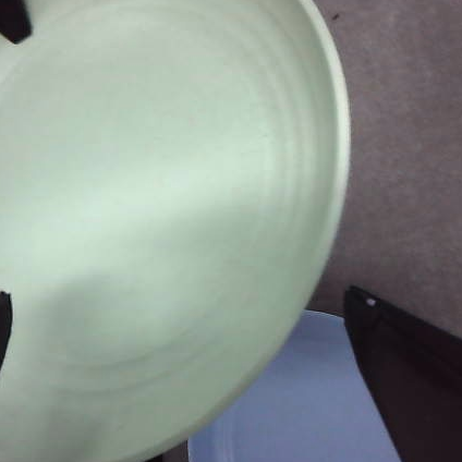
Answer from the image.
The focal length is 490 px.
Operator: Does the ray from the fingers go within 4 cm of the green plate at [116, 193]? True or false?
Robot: true
